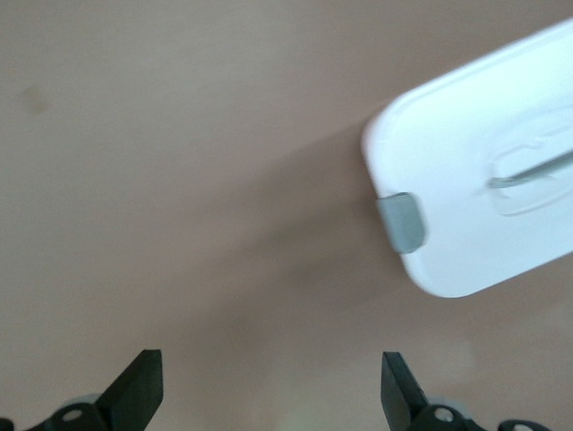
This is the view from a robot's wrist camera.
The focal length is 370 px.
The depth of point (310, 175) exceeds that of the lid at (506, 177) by 125 millimetres.
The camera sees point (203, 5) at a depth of 435 millimetres.
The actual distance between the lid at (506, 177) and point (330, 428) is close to 515 millimetres.
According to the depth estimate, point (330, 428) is 644 millimetres from the camera.
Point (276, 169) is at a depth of 498 millimetres.
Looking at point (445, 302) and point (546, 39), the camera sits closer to point (546, 39).
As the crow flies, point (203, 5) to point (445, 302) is 539 millimetres.
